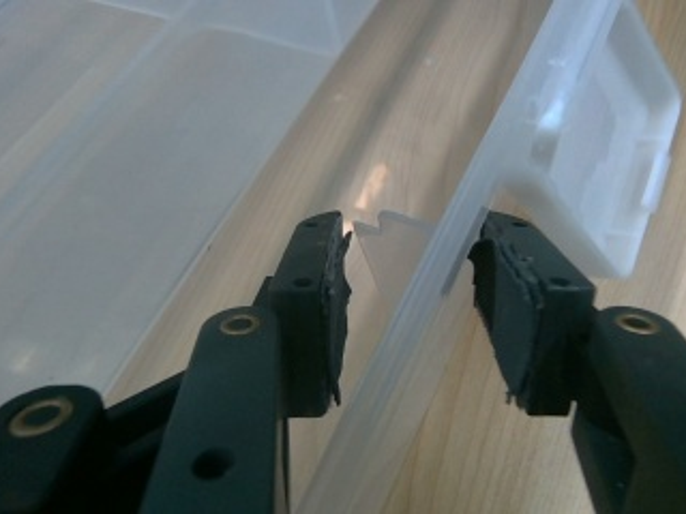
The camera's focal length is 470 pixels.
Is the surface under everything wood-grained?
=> Yes, light wood grain.
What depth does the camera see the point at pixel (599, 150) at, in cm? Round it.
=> 12
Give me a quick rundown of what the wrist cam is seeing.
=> Two black gripper fingers with worn, ragged inner pads are open on either side of a clear plastic wall or edge. More translucent plastic, container-like, fills the left side, and a frosted plastic piece sits at upper right. It's all on a light wood-grain surface.
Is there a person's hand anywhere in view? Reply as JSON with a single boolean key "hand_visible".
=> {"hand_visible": false}
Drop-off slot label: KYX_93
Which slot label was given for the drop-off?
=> KYX_93
